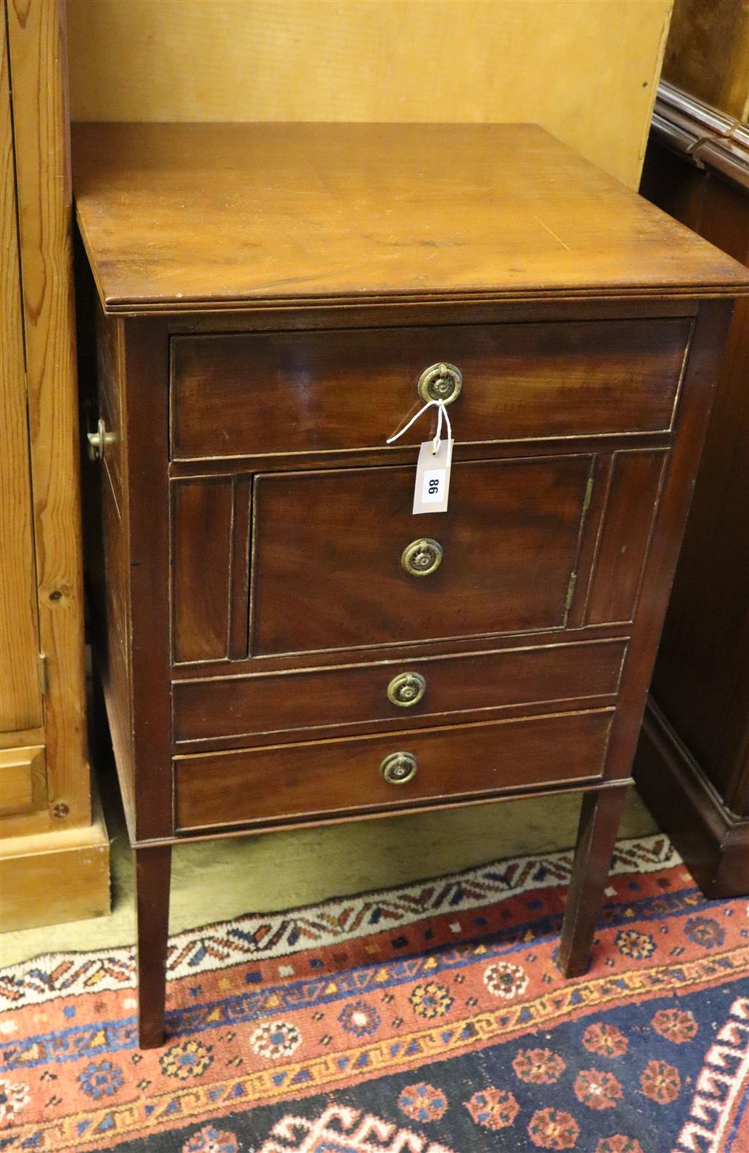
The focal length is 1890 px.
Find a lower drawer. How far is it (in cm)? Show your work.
Location: (393, 692)
Edges: (175, 713), (619, 667)
Apparent span = sqrt((619 - 175)**2 + (713 - 667)**2) = 446 px
Real span ~ 42.7 cm
Depth = focal length * real span / apparent span = 1890 * 42.7 / 446 = 180.9 cm
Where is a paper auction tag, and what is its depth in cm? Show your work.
Location: (433, 477)
Edges: (427, 511), (439, 441)
Apparent span = sqrt((439 - 427)**2 + (511 - 441)**2) = 71 px
Real span ~ 6.4 cm
Depth = focal length * real span / apparent span = 1890 * 6.4 / 71 = 170.4 cm
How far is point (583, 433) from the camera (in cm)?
171.2
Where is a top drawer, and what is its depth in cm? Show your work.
Location: (393, 365)
Edges: (171, 397), (679, 369)
Apparent span = sqrt((679 - 171)**2 + (397 - 369)**2) = 509 px
Real span ~ 44.2 cm
Depth = focal length * real span / apparent span = 1890 * 44.2 / 509 = 164.1 cm
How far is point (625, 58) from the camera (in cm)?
206.2
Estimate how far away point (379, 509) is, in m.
1.70
